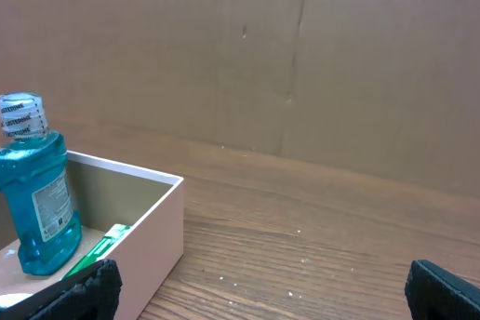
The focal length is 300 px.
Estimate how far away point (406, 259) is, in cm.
39.1
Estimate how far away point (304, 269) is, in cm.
35.5
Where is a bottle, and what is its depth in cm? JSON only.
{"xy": [29, 163], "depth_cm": 25.5}
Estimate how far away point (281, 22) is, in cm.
53.1
